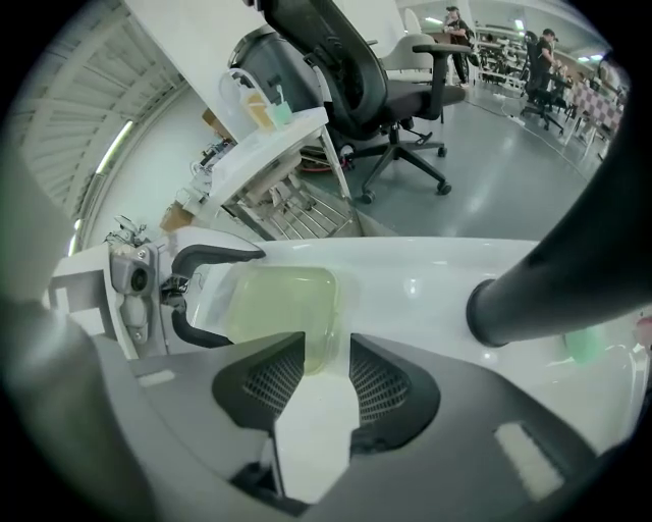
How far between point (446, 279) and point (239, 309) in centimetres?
20.0

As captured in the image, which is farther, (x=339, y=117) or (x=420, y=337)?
(x=339, y=117)

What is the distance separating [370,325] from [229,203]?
0.538m

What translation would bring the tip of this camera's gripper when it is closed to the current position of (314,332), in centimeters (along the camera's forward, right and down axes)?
(1.4, -0.5, 1.0)

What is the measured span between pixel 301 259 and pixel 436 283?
5.10 inches

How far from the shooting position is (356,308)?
0.397ft

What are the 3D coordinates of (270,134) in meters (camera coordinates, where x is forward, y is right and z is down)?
(0.546, -0.258, -0.542)

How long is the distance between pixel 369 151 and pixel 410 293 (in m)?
1.028

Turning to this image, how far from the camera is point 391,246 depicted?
0.127 m

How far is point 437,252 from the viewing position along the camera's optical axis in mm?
115

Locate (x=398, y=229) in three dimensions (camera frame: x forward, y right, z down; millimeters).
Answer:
(675, 325, -126)

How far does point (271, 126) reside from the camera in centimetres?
55.9

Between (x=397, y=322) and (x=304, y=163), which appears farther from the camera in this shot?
(x=304, y=163)

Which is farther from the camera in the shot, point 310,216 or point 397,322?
point 310,216

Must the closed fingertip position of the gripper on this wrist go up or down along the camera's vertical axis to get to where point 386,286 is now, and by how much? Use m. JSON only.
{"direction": "up", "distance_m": 0.028}

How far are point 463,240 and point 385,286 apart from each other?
8.4 cm

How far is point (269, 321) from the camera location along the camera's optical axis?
0.436 ft

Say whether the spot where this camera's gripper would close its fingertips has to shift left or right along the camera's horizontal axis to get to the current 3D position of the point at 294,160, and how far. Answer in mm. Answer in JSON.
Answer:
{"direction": "left", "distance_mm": 129}

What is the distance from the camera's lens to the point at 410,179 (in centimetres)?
78.5

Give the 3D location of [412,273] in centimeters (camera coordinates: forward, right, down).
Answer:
(11.8, 6.9, 1.4)

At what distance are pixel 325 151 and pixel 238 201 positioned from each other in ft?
1.247

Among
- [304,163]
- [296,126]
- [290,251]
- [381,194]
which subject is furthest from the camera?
[304,163]

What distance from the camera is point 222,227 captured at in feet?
6.938

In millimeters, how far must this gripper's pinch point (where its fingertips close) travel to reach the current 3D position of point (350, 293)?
39

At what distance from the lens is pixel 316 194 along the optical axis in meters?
1.118

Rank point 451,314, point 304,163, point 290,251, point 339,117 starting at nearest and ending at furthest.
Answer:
point 451,314, point 290,251, point 339,117, point 304,163

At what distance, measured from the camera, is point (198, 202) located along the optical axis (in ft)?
10.950
